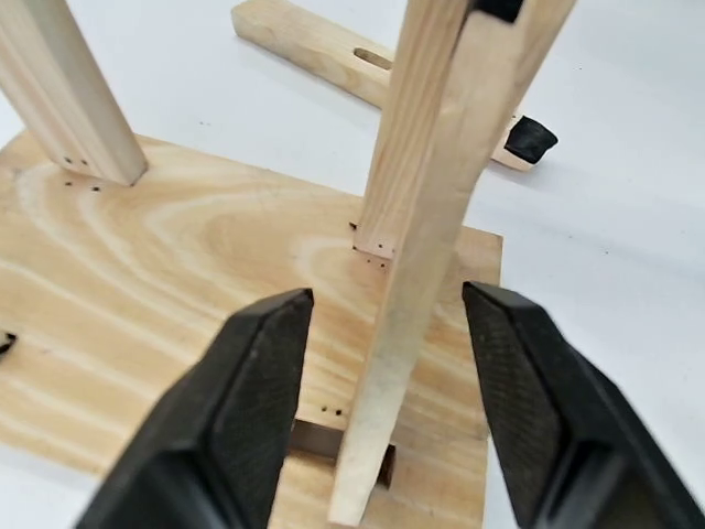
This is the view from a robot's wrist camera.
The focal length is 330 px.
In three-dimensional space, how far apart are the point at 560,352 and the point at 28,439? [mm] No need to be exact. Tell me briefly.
I'd say 161 mm.
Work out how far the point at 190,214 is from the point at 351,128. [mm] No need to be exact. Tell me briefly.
Looks like 129 mm.
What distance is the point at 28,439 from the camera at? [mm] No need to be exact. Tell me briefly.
About 108 mm.
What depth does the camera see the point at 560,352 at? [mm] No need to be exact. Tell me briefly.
Roughly 62 mm.
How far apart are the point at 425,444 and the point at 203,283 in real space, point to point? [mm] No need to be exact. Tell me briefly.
About 108 mm apart.
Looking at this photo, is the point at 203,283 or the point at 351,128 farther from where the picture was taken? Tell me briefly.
The point at 351,128, it's more distant.
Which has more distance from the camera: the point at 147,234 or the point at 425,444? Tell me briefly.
The point at 147,234, it's more distant.
